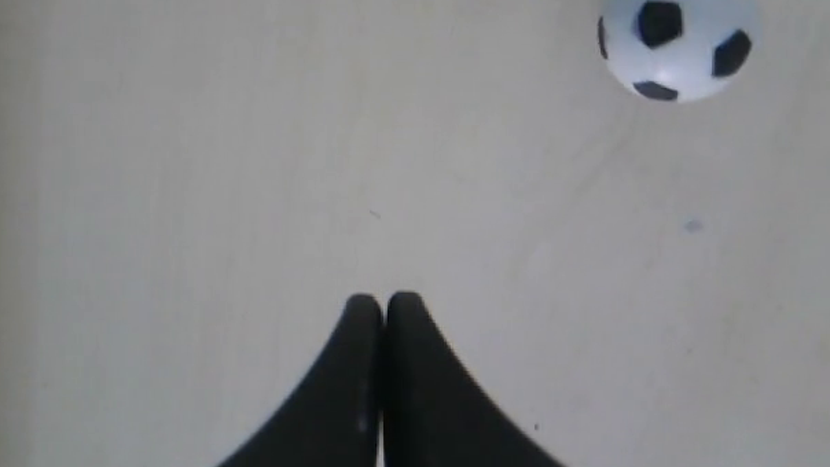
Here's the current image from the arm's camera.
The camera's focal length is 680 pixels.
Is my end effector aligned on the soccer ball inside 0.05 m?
No
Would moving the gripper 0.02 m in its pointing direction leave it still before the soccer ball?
Yes
